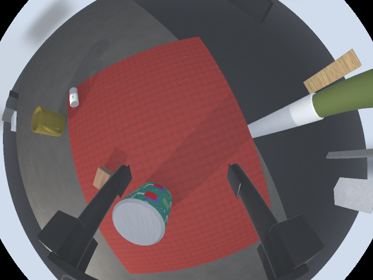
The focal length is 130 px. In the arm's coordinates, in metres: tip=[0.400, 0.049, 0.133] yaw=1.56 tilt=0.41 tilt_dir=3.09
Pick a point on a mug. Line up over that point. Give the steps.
Mug: pixel (48, 120)
Going straight down, the gripper lands at: (181, 163)
Error right in the image: about -0.329 m
Error up in the image: about 0.092 m
Image right, in the arm's axes = (cos(yaw), sin(yaw)) = (cos(1.56), sin(1.56)) = (0.011, 1.000)
Image up, in the arm's axes = (-sin(yaw), cos(yaw)) = (-1.000, 0.011)
Move = error right * image right + error up * image up = -0.329 * (0.011, 1.000) + 0.092 * (-1.000, 0.011) = (-0.096, -0.328) m
Goal = tip + move = (0.400, 0.049) + (-0.096, -0.328) = (0.304, -0.279) m
Distance to move = sqrt((-0.096)^2 + (-0.328)^2) = 0.342 m
Lined up to begin with (within 0.02 m)? 0.342 >= 0.02, so no
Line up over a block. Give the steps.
Block: pixel (102, 177)
Going straight down, the gripper lands at: (181, 163)
Error right in the image: about -0.161 m
Error up in the image: about -0.029 m
Image right, in the arm's axes = (cos(yaw), sin(yaw)) = (cos(1.56), sin(1.56)) = (0.011, 1.000)
Image up, in the arm's axes = (-sin(yaw), cos(yaw)) = (-1.000, 0.011)
Move = error right * image right + error up * image up = -0.161 * (0.011, 1.000) + (-0.029) * (-1.000, 0.011) = (0.027, -0.161) m
Goal = tip + move = (0.400, 0.049) + (0.027, -0.161) = (0.427, -0.112) m
Distance to move = sqrt(0.027^2 + (-0.161)^2) = 0.163 m
Lined up to begin with (within 0.02 m)? 0.163 >= 0.02, so no
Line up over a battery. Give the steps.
Battery: pixel (73, 96)
Going straight down, the gripper lands at: (181, 163)
Error right in the image: about -0.282 m
Error up in the image: about 0.160 m
Image right, in the arm's axes = (cos(yaw), sin(yaw)) = (cos(1.56), sin(1.56)) = (0.011, 1.000)
Image up, in the arm's axes = (-sin(yaw), cos(yaw)) = (-1.000, 0.011)
Move = error right * image right + error up * image up = -0.282 * (0.011, 1.000) + 0.160 * (-1.000, 0.011) = (-0.163, -0.280) m
Goal = tip + move = (0.400, 0.049) + (-0.163, -0.280) = (0.237, -0.231) m
Distance to move = sqrt((-0.163)^2 + (-0.280)^2) = 0.324 m
Lined up to begin with (within 0.02 m)? 0.324 >= 0.02, so no
